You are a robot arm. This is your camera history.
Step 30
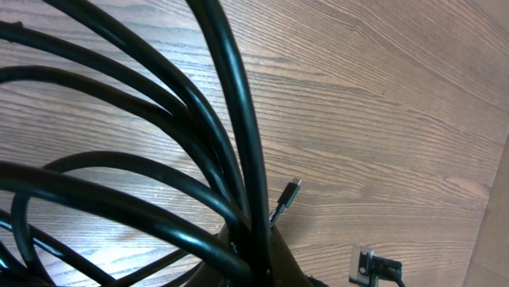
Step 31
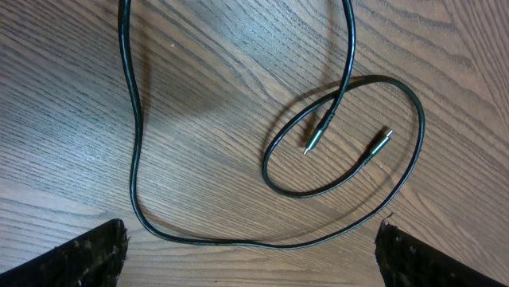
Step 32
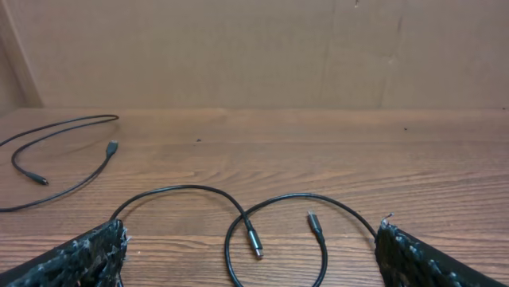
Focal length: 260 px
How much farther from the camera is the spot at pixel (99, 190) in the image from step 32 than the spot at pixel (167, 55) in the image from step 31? 203 mm
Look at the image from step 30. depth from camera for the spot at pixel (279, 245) 73 mm
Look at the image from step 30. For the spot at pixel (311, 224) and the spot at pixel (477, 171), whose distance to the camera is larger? the spot at pixel (477, 171)
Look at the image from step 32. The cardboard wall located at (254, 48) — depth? 559 mm
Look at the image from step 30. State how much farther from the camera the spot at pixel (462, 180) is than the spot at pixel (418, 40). 168 mm
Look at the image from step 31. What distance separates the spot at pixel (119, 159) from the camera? 186 mm
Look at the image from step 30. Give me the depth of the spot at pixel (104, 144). 285 mm
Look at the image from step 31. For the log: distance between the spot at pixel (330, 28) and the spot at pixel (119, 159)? 178 mm
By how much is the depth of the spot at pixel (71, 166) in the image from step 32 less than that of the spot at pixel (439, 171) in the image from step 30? 186 mm
